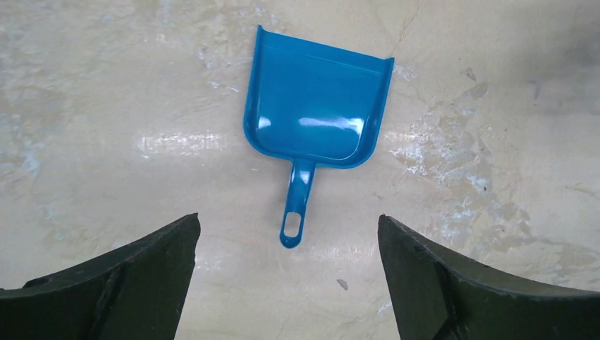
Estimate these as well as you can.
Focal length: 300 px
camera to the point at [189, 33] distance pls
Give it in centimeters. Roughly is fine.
27 centimetres
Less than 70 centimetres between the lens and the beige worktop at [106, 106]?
yep
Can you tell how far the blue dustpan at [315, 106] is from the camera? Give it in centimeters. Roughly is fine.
28 centimetres
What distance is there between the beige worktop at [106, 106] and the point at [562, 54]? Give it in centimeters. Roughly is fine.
44 centimetres
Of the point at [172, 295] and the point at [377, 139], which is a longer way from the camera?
the point at [377, 139]
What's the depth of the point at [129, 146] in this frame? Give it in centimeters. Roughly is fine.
27 centimetres
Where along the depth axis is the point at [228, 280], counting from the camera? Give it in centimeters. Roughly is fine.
28 centimetres
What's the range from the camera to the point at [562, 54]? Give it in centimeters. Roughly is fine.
30 centimetres
